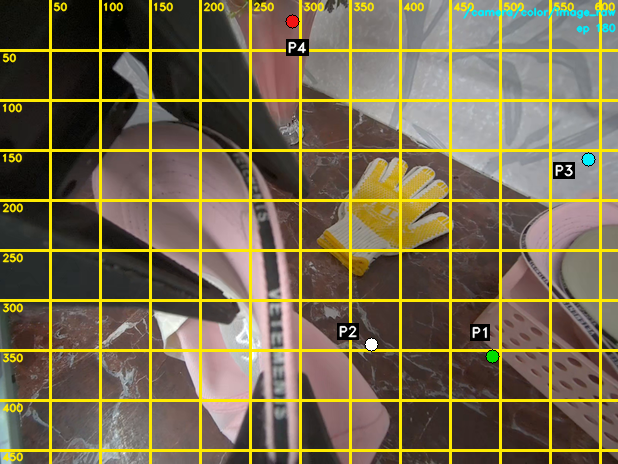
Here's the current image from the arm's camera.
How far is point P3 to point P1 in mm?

317 mm.

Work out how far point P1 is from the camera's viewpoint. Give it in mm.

312 mm.

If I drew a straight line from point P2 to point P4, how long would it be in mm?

416 mm.

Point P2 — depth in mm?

312 mm.

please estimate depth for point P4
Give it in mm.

370 mm.

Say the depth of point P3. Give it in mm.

419 mm.

